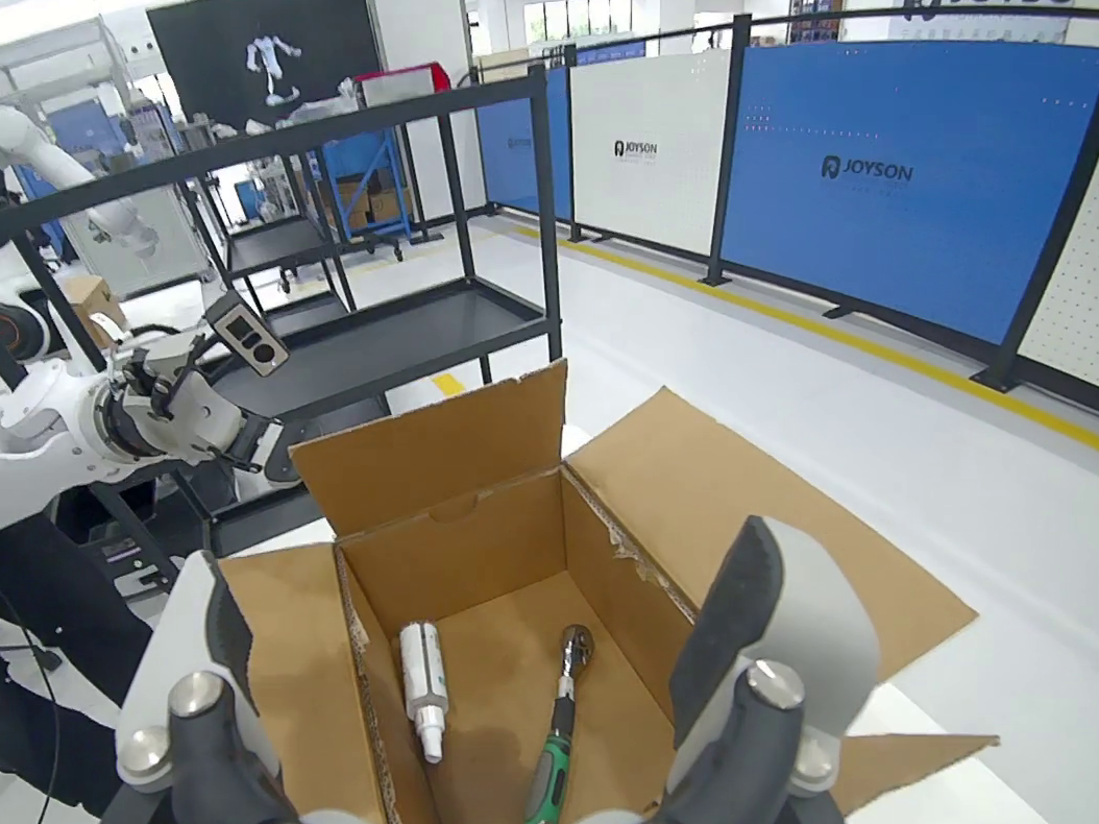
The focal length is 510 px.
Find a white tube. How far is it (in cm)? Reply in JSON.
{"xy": [422, 686], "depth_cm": 44.5}
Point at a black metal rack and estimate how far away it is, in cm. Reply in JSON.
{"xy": [425, 311], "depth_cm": 99.8}
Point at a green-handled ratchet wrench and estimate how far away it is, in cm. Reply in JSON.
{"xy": [556, 732], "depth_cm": 41.9}
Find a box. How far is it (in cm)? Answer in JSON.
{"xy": [510, 532], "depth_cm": 52.4}
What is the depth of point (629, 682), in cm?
46.1
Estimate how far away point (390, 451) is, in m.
0.410
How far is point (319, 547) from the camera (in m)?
0.434
